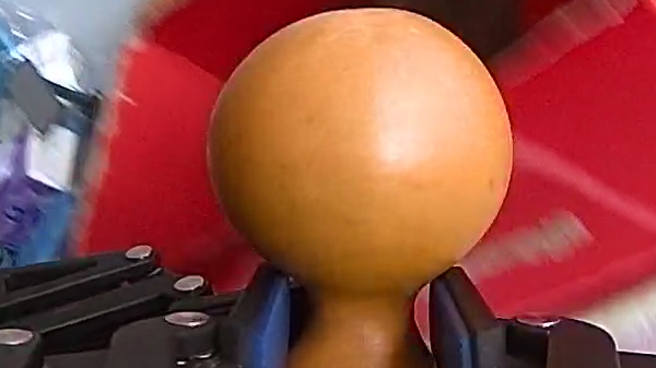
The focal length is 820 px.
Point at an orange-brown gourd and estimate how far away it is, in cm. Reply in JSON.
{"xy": [359, 141], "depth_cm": 12.2}
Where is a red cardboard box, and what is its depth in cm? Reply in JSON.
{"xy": [643, 75], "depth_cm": 20.2}
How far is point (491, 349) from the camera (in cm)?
10.1
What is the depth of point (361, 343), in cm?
12.5
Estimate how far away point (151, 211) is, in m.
0.42
